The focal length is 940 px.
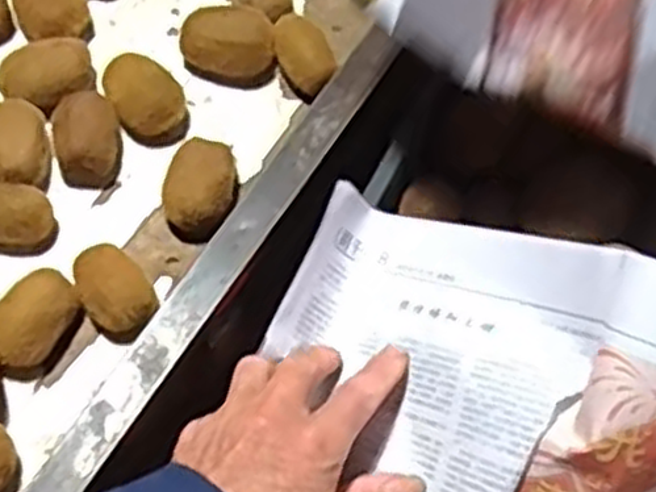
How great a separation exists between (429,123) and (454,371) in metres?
0.22

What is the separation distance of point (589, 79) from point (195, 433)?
0.27 metres

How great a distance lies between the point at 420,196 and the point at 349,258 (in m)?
0.09

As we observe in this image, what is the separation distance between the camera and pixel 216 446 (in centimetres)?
44.4

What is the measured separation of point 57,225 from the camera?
0.64 metres

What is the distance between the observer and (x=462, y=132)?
2.134 feet

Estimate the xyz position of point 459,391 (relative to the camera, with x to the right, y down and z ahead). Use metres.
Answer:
(0.065, 0.073, 0.484)

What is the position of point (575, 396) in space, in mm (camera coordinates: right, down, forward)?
(111, 69, 445)

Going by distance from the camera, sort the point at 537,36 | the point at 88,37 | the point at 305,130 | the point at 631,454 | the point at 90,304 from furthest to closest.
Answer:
the point at 88,37 > the point at 305,130 > the point at 90,304 > the point at 537,36 > the point at 631,454

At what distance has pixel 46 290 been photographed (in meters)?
0.59

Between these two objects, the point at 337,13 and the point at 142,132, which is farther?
the point at 337,13

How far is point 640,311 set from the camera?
42.7cm

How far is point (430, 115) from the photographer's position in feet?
2.14

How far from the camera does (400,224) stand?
0.57 meters

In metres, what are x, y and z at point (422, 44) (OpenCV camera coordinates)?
(0.049, -0.107, 0.509)

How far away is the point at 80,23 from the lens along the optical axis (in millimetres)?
729

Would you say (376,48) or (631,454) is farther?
(376,48)

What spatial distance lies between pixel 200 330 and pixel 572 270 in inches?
9.24

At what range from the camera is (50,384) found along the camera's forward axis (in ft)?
1.96

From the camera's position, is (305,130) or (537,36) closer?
(537,36)

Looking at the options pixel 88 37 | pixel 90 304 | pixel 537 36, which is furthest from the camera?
pixel 88 37

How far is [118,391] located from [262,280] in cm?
12.4

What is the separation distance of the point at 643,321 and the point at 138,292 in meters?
0.32
